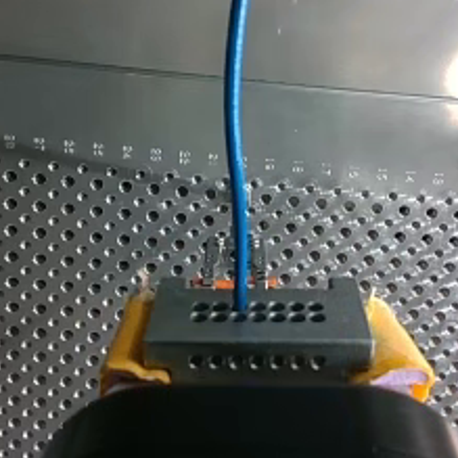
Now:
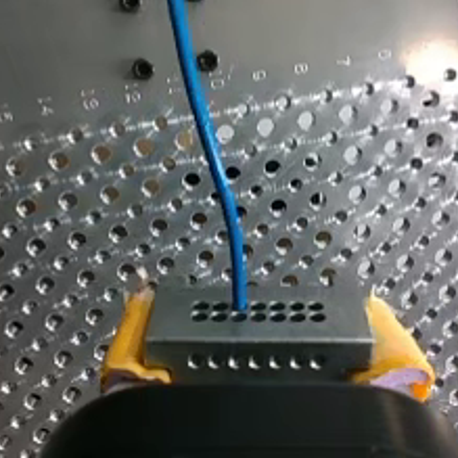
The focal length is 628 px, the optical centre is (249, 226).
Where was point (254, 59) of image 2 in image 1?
out of view
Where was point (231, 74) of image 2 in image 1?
out of view
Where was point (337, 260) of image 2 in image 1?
out of view
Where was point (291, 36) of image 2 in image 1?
out of view
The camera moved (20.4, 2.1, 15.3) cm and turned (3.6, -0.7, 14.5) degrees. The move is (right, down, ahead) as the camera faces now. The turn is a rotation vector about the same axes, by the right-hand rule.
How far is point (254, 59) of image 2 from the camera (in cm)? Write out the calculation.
Match in image 1: out of view, so can't triangulate
Depth by eye ≈ 29.4 cm
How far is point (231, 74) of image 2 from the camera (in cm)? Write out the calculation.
Match in image 1: out of view, so can't triangulate
Depth by eye ≈ 29.5 cm
